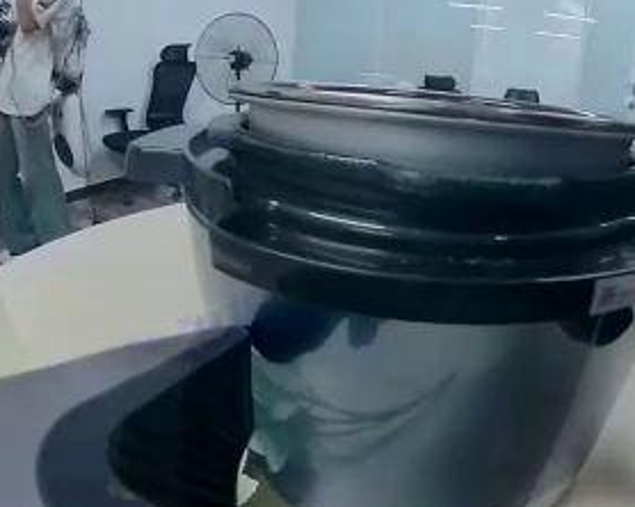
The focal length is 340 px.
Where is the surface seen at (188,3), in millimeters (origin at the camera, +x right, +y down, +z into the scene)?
(-1431, -2230, 2927)

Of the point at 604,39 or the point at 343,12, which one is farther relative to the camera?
the point at 343,12

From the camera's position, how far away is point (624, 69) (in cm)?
220.1

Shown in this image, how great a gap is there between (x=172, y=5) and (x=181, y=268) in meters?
3.43

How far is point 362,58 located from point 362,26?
1.271ft

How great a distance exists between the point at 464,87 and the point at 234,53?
239.2 centimetres

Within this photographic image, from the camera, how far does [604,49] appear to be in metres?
2.23

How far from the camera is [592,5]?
2096 mm

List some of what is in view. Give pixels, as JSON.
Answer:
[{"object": "person", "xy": [35, 81]}]

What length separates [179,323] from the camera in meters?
0.39

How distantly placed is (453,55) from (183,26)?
2789 millimetres

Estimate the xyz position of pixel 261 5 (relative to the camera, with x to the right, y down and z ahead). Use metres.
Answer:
(-0.878, -2.797, 3.603)

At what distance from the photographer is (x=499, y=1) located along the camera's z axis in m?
2.61

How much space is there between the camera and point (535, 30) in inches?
100.20

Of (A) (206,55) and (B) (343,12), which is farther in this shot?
(B) (343,12)

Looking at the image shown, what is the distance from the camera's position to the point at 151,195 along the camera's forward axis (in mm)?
2941

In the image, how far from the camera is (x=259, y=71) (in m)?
3.12
